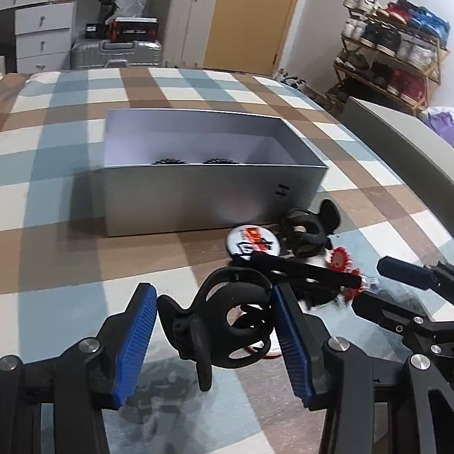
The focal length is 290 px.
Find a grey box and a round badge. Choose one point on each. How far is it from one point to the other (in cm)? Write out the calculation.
Grey box: at (278, 176), depth ≈ 21.9 cm
Round badge: at (245, 239), depth ≈ 23.2 cm
Gap across the image ≈ 5.6 cm
Depth gap = 23.2 - 21.9 = 1.3 cm
Distance = √(gap across the image² + depth gap²) = √(5.6² + 1.3²) = 5.7 cm
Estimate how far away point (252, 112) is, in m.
0.455
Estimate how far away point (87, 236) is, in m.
0.208
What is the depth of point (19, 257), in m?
0.179
